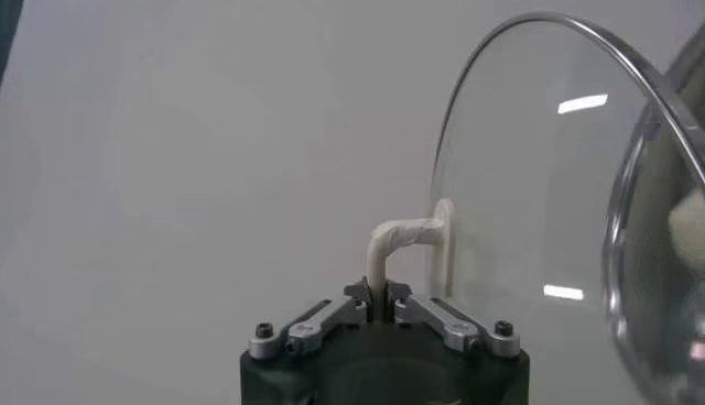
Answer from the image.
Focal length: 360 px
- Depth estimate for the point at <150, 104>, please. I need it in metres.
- roughly 0.638 metres
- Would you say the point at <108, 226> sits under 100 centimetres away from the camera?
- yes
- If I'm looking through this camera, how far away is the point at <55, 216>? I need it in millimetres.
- roughly 633 millimetres
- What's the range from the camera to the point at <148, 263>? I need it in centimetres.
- roughly 58.8 centimetres
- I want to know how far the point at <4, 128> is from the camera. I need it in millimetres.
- roughly 675 millimetres
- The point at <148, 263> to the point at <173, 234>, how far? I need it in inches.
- roughly 2.4 inches
